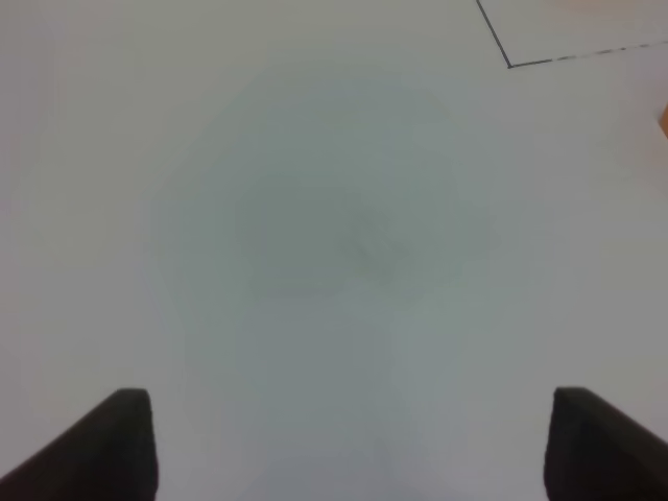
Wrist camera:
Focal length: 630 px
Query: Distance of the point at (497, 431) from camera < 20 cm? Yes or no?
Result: No.
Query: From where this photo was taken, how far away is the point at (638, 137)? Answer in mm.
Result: Roughly 448 mm.
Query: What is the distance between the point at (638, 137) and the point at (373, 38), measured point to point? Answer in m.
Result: Around 0.223 m, point to point.
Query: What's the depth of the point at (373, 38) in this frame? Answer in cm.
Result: The camera is 53.5 cm from the point at (373, 38).
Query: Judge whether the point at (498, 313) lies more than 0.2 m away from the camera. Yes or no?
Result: Yes.
